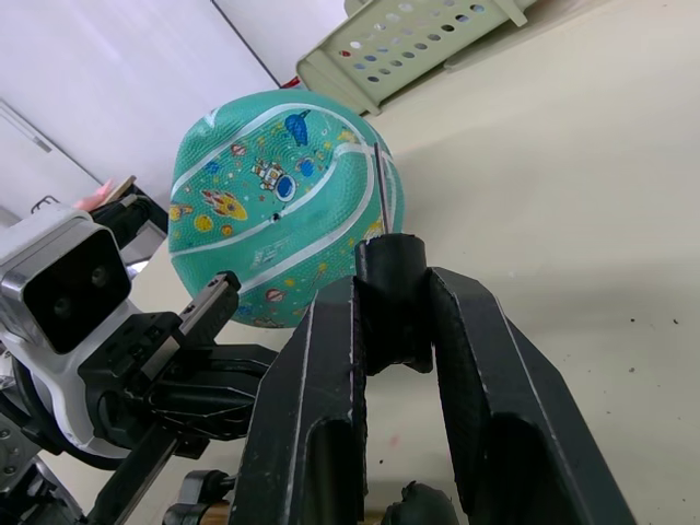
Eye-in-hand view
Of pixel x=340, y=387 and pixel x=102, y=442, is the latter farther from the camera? Yes
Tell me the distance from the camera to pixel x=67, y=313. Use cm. Along the camera's viewing axis, pixel x=67, y=313 is 16.0 cm out.
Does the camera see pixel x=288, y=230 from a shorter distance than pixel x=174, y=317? No
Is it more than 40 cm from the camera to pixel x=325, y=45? Yes
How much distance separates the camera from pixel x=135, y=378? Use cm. The camera depth at pixel x=135, y=378 is 16.4 cm.
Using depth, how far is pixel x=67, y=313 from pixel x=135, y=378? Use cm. A string stretched from pixel x=67, y=313 to pixel x=135, y=378 would measure 3.5 cm.
